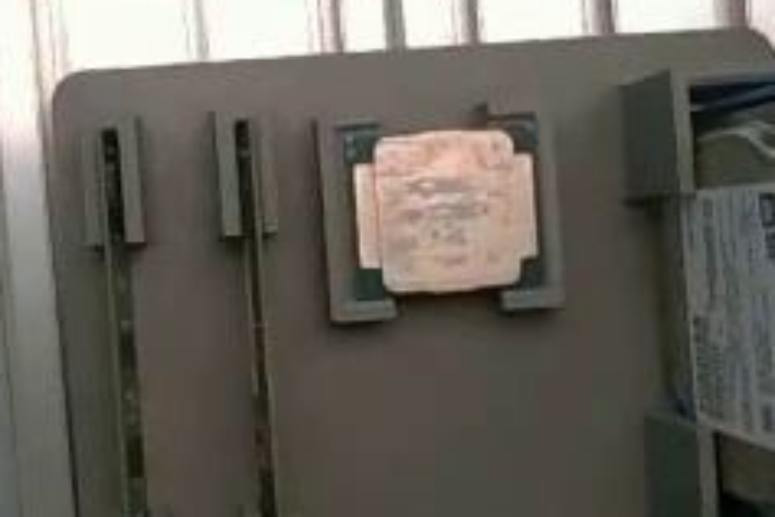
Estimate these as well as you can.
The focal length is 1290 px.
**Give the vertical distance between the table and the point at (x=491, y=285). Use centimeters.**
approximately 1.5 cm

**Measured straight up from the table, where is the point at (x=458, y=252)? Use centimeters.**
approximately 2.2 cm

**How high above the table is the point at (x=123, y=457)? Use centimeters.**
approximately 2.4 cm

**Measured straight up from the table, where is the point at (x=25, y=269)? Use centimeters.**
approximately 0.0 cm

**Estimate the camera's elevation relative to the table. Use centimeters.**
approximately 37.1 cm

